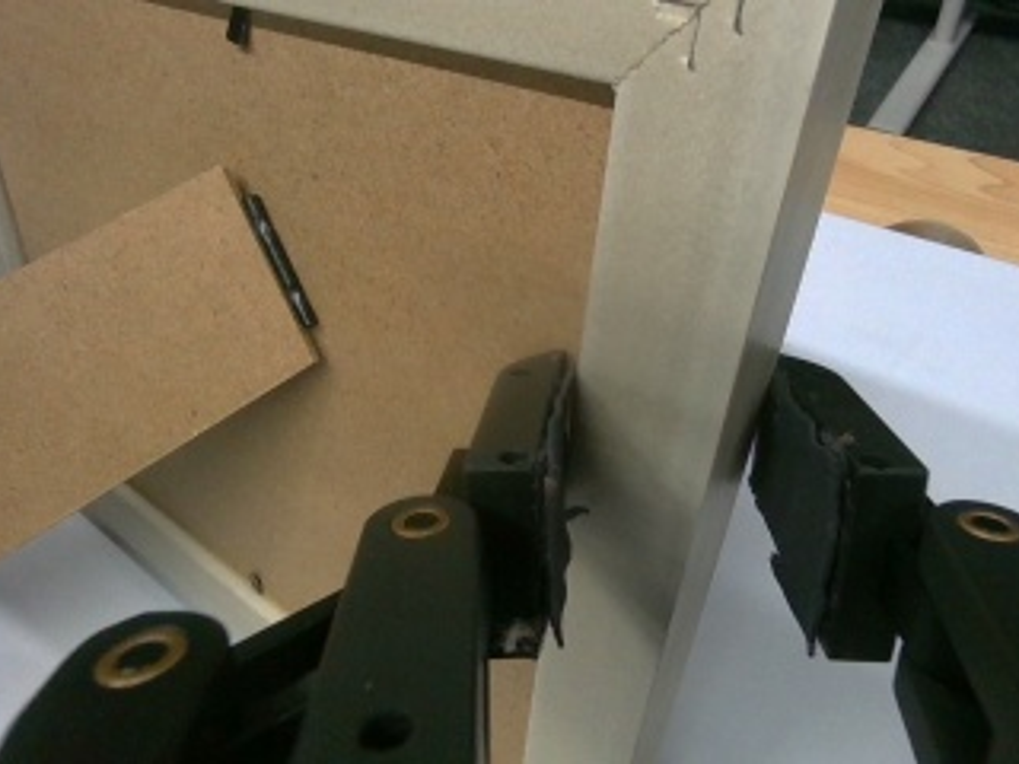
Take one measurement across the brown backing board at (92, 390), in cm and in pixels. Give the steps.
True size ≈ 5.4 cm
Endpoints: (28, 269), (135, 472)
Size in pixels = √((135 - 28)² + (472 - 269)²) = 229 px
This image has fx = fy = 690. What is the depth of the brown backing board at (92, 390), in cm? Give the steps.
Distance from the camera = focal length · true size / size in pixels = 690 · 5.4 / 229 = 16.3 cm
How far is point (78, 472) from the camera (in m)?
0.168
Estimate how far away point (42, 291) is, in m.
0.165
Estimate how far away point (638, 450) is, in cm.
9.4
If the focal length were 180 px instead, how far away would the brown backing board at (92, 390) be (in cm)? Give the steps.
Distance from the camera = focal length · true size / size in pixels = 180 · 5.4 / 229 = 4.2 cm
